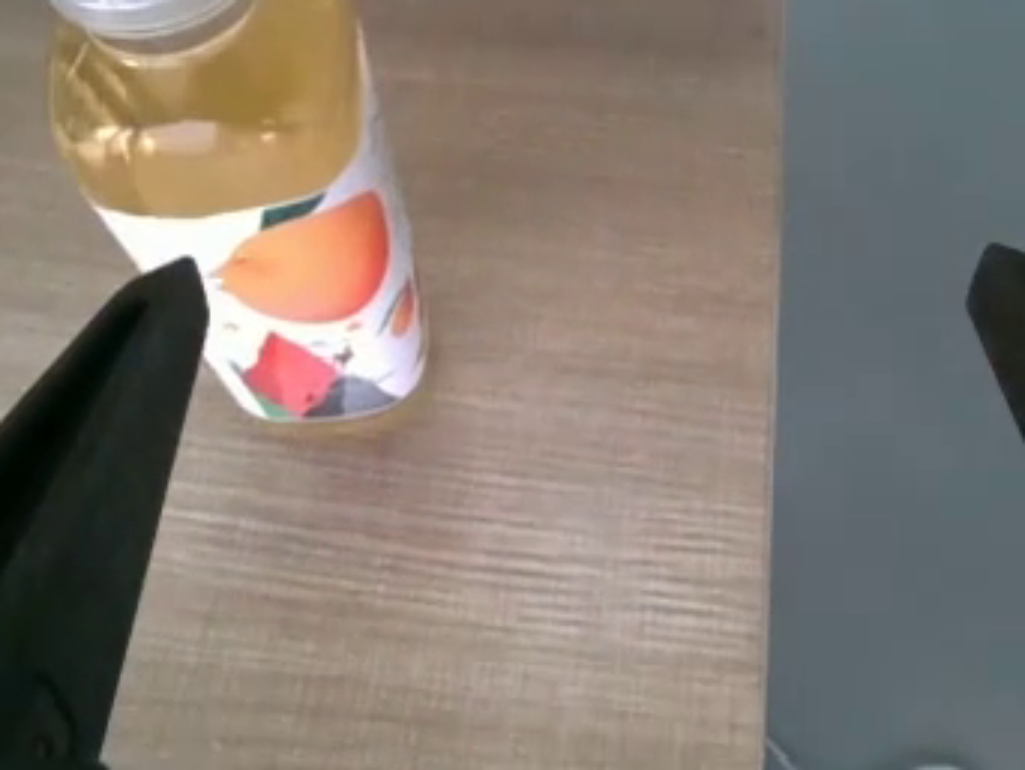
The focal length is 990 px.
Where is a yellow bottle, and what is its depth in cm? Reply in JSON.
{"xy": [214, 100], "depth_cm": 18.2}
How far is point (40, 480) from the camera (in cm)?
8.5
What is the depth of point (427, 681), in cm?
26.7
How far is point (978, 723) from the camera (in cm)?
94.8
